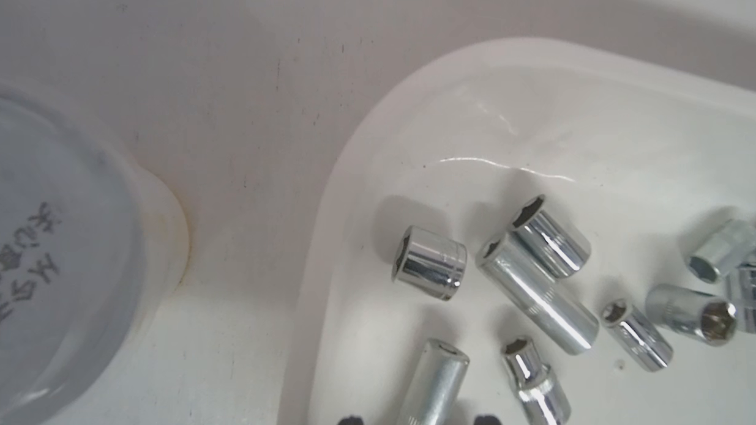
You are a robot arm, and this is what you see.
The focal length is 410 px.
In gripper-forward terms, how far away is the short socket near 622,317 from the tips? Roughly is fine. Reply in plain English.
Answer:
Along the gripper's pointing direction, the short socket near 622,317 lies ahead of the fingertips by 6 cm.
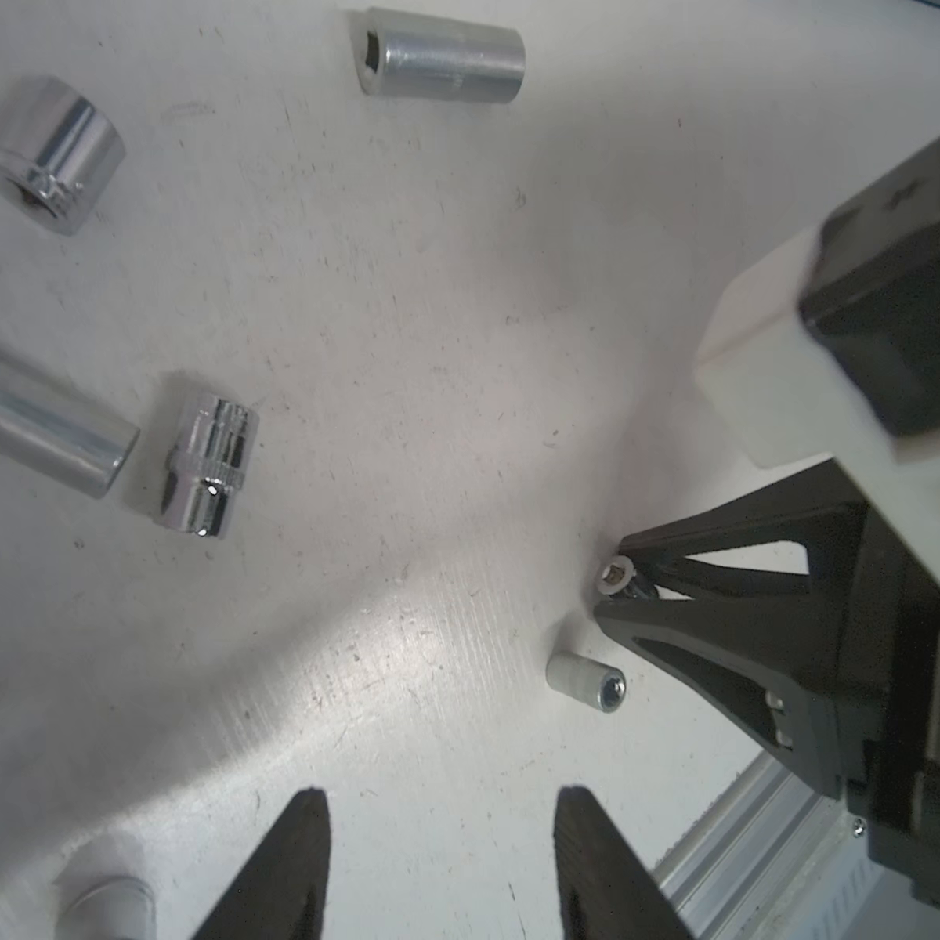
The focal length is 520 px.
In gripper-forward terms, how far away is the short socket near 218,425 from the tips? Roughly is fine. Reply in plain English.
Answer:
Along the gripper's pointing direction, the short socket near 218,425 lies ahead of the fingertips by 5 cm.
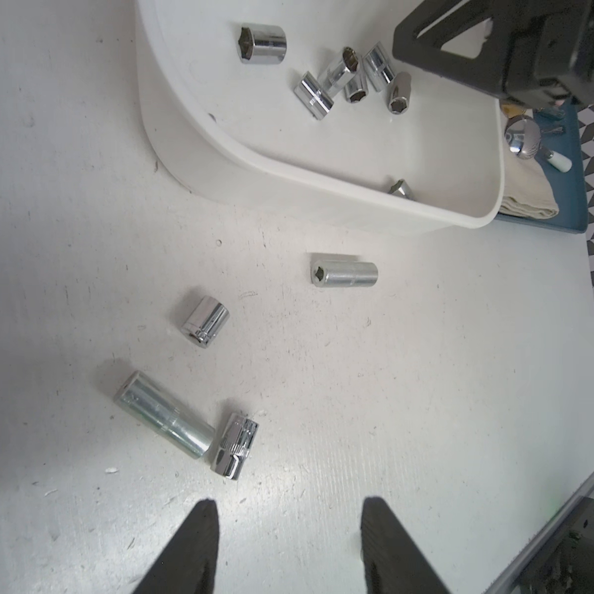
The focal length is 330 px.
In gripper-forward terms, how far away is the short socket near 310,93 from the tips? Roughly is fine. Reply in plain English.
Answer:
Along the gripper's pointing direction, the short socket near 310,93 lies ahead of the fingertips by 21 cm.
